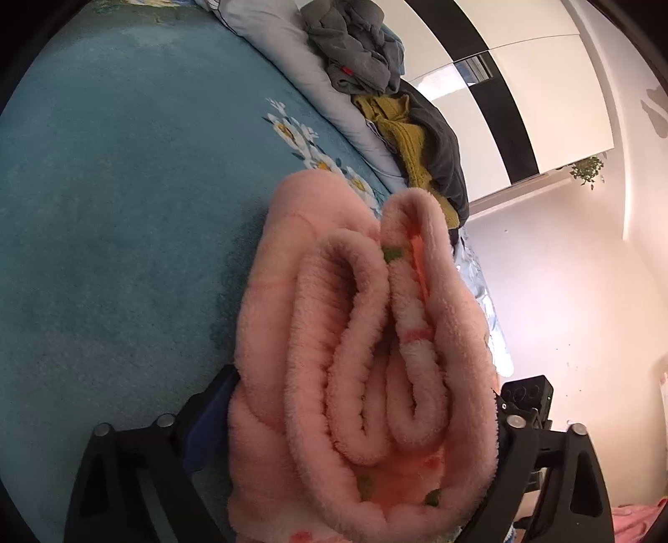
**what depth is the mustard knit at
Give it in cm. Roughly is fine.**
35 centimetres.

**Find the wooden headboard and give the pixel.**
I can't answer that: there isn't a wooden headboard in the photo.

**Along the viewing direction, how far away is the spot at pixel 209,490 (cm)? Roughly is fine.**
8 centimetres.

